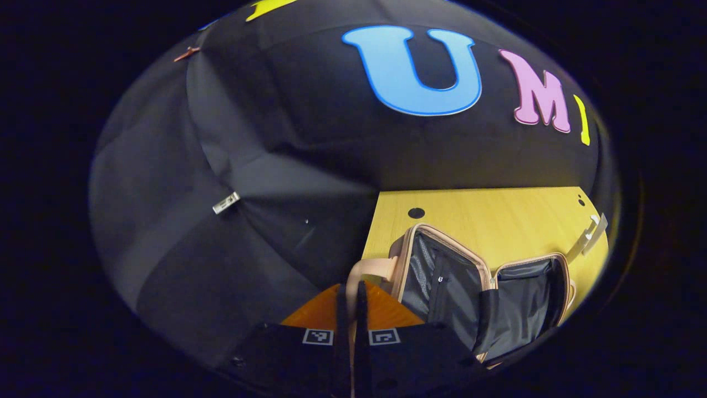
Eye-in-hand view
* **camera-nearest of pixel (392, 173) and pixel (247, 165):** pixel (247, 165)
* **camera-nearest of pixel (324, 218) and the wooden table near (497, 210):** wooden table near (497, 210)
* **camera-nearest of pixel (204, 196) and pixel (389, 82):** pixel (389, 82)
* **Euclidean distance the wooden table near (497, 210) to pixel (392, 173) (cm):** 39.3
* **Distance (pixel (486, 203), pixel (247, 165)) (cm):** 78.9
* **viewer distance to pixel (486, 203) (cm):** 48.2
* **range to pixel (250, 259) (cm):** 46.1
